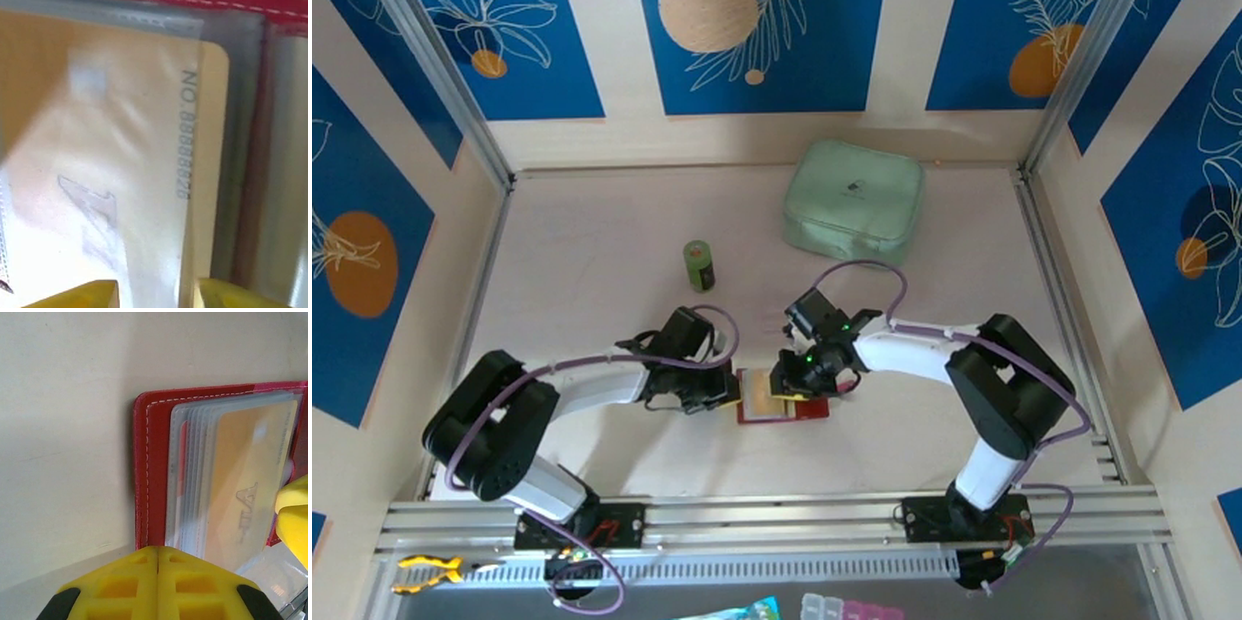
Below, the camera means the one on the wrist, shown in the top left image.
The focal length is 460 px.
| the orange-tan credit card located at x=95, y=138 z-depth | 10.3 cm. |
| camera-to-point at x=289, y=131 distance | 8.1 cm. |
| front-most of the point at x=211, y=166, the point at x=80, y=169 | The point at x=211, y=166. |
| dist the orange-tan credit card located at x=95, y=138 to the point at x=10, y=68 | 2.8 cm. |
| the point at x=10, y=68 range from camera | 11.0 cm. |
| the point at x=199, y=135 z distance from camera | 8.8 cm. |
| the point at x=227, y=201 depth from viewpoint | 9.1 cm. |
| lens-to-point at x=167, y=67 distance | 8.6 cm. |
